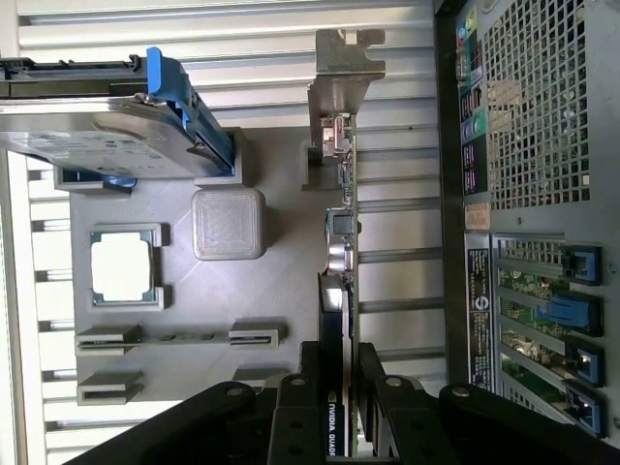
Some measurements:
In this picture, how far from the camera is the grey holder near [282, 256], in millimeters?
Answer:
292 mm from the camera.
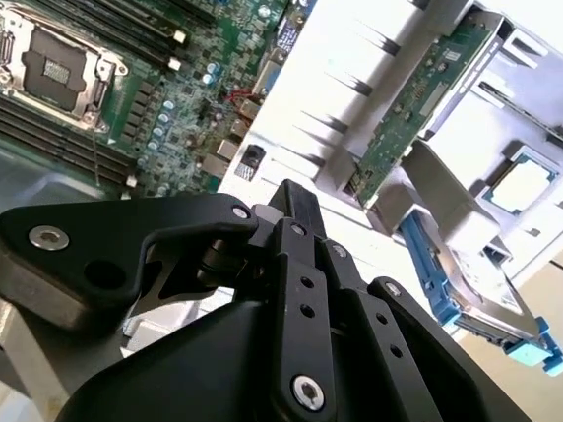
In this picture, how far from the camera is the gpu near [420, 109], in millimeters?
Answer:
289 mm from the camera.
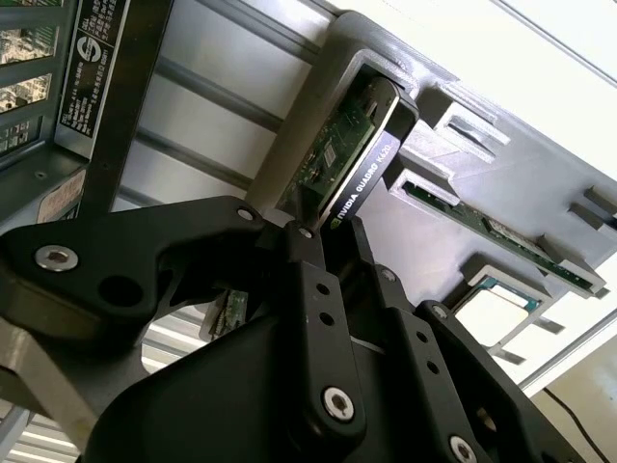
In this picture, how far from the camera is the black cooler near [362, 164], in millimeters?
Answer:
134 mm from the camera.
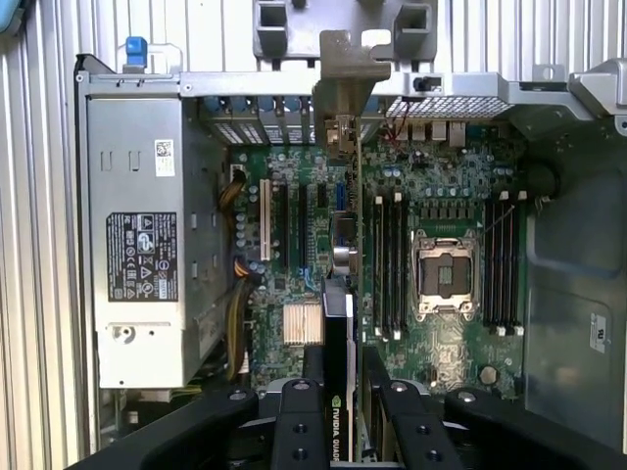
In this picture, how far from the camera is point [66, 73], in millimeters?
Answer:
420 mm from the camera.
